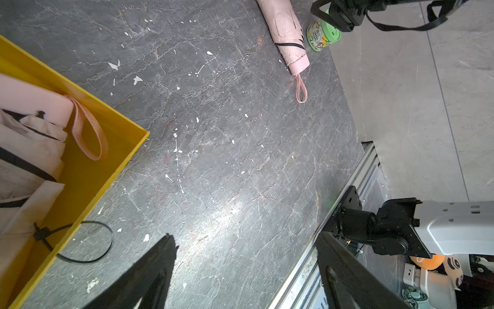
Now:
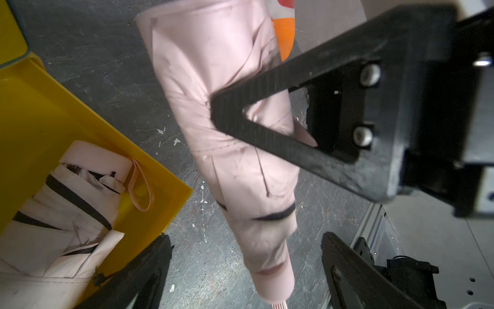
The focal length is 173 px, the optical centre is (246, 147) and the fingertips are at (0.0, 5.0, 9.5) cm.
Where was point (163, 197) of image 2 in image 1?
[123, 145]
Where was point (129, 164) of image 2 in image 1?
[68, 104]
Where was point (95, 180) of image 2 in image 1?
[14, 122]
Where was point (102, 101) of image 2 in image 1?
[20, 19]
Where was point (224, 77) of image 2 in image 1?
out of view
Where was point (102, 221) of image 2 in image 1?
[34, 171]
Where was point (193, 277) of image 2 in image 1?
[170, 227]
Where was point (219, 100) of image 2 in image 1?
out of view
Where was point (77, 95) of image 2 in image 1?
out of view
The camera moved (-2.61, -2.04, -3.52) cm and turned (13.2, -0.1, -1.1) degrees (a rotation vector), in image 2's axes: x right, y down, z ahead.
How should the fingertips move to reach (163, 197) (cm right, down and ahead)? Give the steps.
In image 1: (123, 145)
Lens distortion: small
With the camera's turn undone = (123, 145) rotated by (-13.2, 0.1, 1.1) degrees = (120, 183)
Shift in x = 120 - 163 = -43 px
Pixels from centre = 120 - 246 = -126 px
Depth = (focal length * move right - pixels from centre * move ahead) / shift = (173 * (-2.61) - (-126) * (-3.52)) / (-43) = (-451.53 - 443.52) / (-43) = -895.05 / (-43) = 20.8 cm
Right of the camera ≈ -10.0 cm
Down from the camera ≈ 5.6 cm
Offset = (right, down, depth) - fingertips = (-10.0, 5.6, 20.8) - (0.0, 5.0, 9.5) = (-10.0, 0.6, 11.3) cm
If I closed now, would that point be between the fingertips? no
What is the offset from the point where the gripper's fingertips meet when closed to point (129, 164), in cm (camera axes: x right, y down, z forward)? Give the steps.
In image 1: (68, 104)
Lens distortion: small
With the camera's turn undone = (68, 104) rotated by (-13.2, 0.1, 1.1) degrees = (75, 141)
Shift in x = 75 - 129 = -54 px
Pixels from centre = 75 - 246 = -171 px
Depth = (focal length * move right - pixels from centre * move ahead) / shift = (173 * (-2.61) - (-171) * (-3.52)) / (-54) = (-451.53 - 601.92) / (-54) = -1053.45 / (-54) = 19.5 cm
Right of the camera = (x - centre x) * depth / focal length = (129 - 246) * 19.5 / 173 = -13.2 cm
Down from the camera = (y - centre y) * depth / focal length = (164 - 147) * 19.5 / 173 = 1.9 cm
Offset = (right, down, depth) - fingertips = (-13.2, 1.9, 19.5) - (0.0, 5.0, 9.5) = (-13.2, -3.1, 10.0) cm
If I closed now, would that point be between the fingertips? no
